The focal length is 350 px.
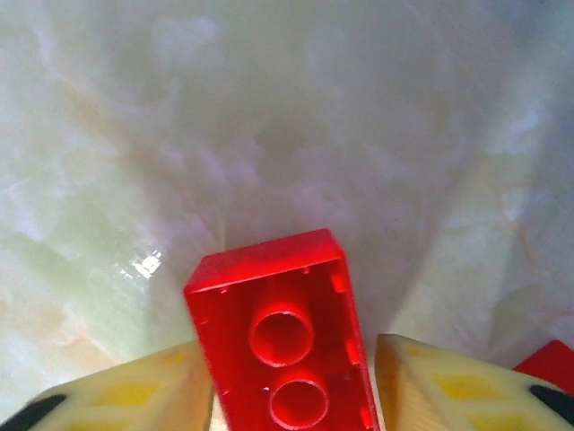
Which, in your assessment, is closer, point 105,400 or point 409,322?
point 105,400

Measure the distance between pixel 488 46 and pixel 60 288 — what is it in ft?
0.399

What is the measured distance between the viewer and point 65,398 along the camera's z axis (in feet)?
0.206

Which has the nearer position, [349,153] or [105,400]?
[105,400]

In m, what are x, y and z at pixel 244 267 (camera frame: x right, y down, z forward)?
(-0.009, 0.011, 0.073)

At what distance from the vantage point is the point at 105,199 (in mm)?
85

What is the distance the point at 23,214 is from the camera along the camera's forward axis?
85 mm

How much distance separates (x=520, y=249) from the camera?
0.301 feet

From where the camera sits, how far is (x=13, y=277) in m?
0.089

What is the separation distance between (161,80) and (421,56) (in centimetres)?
6.0

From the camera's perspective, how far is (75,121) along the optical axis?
0.267ft

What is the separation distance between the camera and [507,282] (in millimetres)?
94

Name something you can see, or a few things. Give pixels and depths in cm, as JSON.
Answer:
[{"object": "red lego", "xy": [273, 301], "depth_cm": 7.0}]

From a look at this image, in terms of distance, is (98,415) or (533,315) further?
(533,315)

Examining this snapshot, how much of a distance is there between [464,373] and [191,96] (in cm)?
8.4

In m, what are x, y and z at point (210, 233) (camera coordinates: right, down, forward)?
(-0.020, 0.004, 0.088)

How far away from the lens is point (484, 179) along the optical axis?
8.8 cm

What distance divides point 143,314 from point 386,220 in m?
0.068
